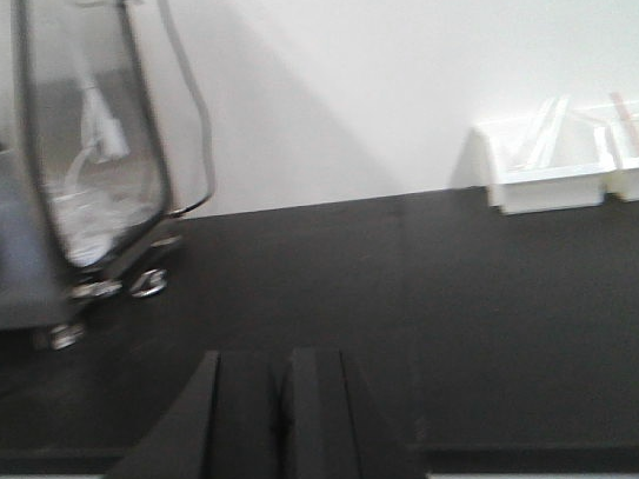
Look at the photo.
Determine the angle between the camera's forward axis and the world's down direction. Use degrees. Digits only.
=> 72
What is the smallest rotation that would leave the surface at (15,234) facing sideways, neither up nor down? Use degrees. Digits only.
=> 0
